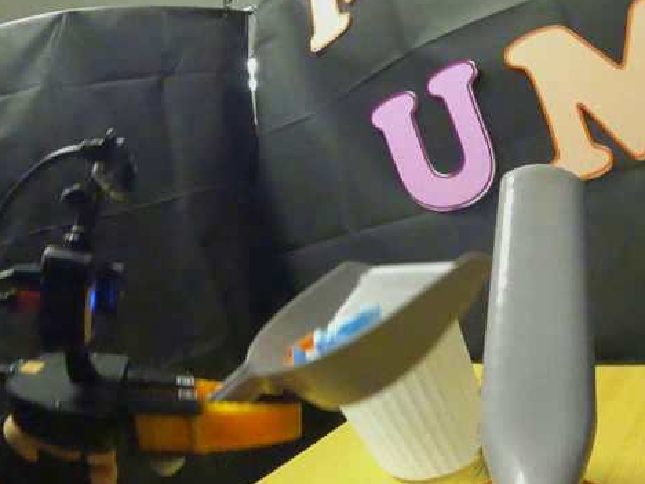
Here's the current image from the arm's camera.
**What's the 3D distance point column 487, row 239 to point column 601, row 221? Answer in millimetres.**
251

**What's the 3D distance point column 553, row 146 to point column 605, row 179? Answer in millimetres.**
119

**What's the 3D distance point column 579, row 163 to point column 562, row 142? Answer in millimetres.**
52

